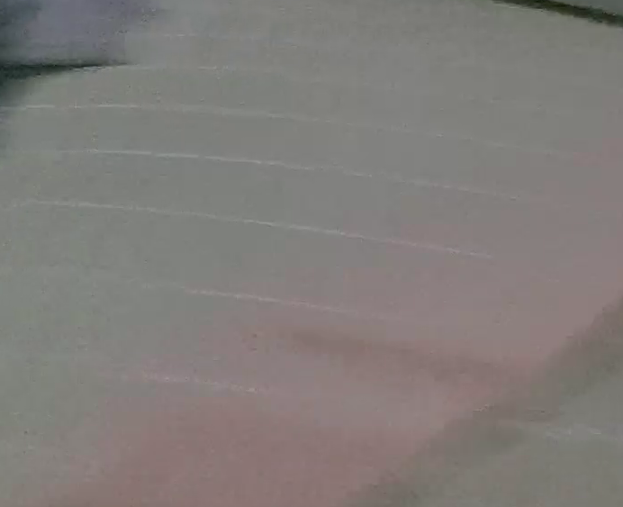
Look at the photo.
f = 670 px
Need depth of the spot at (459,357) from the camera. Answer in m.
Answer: 0.269 meters
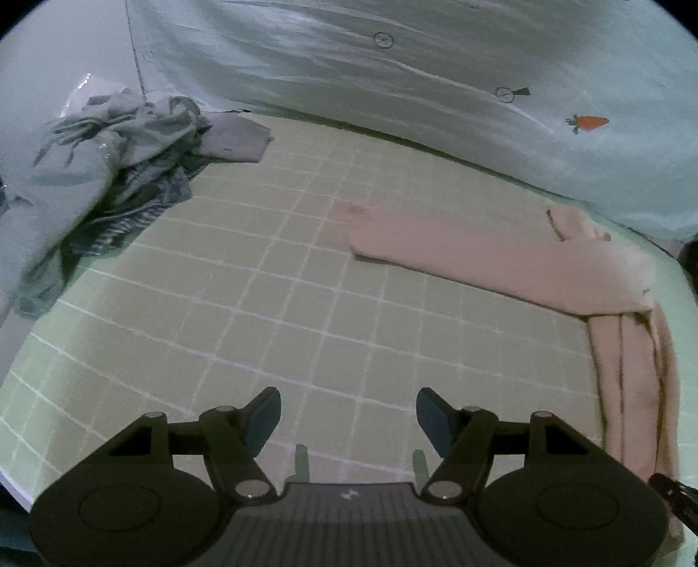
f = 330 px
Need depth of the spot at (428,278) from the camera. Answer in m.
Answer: 0.320 meters
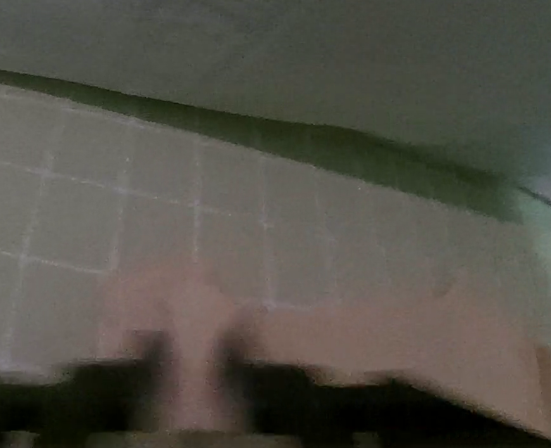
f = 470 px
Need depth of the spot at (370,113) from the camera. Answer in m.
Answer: 0.291 meters
